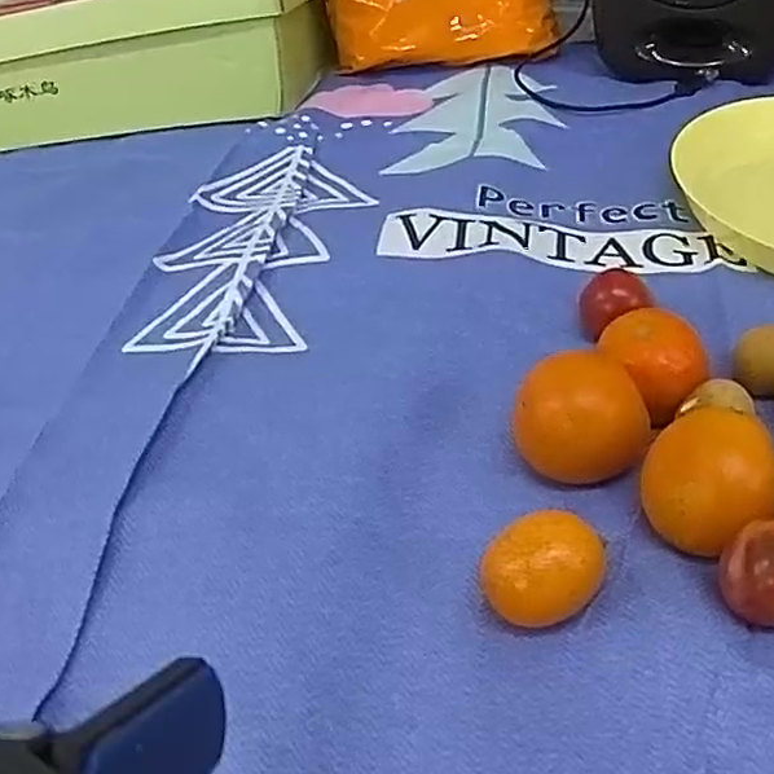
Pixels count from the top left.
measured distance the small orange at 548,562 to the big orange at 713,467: 0.056 m
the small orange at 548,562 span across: 0.035 m
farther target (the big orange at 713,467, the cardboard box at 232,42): The cardboard box
